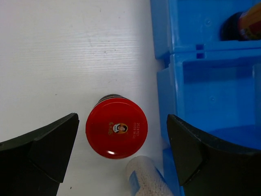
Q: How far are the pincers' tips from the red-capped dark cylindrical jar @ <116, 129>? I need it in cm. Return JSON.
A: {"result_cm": 2.4}
